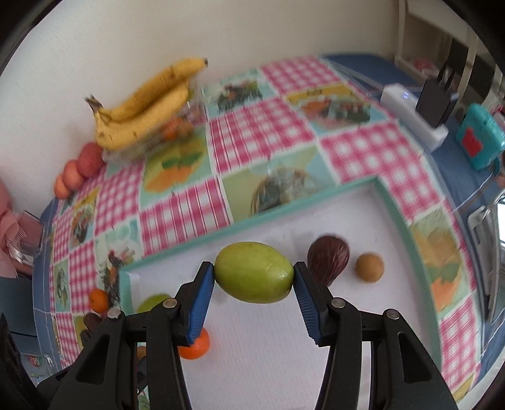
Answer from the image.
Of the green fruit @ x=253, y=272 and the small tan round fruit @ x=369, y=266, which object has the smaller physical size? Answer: small tan round fruit
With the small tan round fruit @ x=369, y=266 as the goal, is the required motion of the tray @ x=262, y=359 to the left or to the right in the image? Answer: right
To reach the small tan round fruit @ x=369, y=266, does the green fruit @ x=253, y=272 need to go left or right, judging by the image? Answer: right
